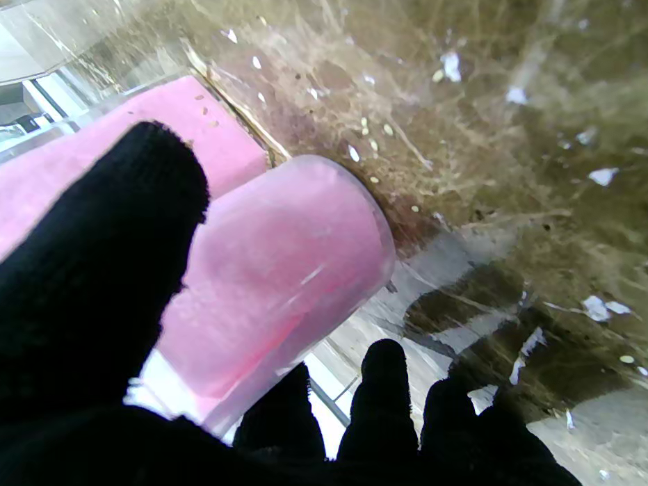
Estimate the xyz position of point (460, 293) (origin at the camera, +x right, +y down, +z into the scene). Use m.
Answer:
(0.047, 0.017, 0.126)

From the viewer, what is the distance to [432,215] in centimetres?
11.2

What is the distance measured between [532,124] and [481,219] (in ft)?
0.103

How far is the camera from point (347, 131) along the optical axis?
0.119 m

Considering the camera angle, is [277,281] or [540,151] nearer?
[540,151]

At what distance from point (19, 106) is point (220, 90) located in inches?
23.89

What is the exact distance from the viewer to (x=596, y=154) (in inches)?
2.57

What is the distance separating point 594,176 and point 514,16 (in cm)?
3.3

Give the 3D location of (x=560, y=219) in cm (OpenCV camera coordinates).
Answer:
(5.2, -0.5, 7.9)

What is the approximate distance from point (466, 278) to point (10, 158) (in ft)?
0.520

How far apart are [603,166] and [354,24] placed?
64 mm

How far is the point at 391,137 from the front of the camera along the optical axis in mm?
106

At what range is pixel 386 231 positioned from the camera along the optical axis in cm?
12.7

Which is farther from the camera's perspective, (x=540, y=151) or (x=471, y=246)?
(x=471, y=246)

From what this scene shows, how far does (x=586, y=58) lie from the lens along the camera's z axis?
58 mm

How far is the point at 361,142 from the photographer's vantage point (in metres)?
0.118

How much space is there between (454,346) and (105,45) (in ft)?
0.910

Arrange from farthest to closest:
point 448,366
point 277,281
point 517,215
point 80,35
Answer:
point 80,35 > point 448,366 > point 277,281 > point 517,215

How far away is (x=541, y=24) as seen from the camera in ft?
0.198

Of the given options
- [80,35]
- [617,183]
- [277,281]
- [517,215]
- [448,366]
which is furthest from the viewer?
[80,35]

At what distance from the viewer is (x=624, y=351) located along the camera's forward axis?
0.087 metres

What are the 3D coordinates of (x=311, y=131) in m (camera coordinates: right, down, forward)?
(-0.004, -0.039, 0.137)

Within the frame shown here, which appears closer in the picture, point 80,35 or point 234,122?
point 234,122
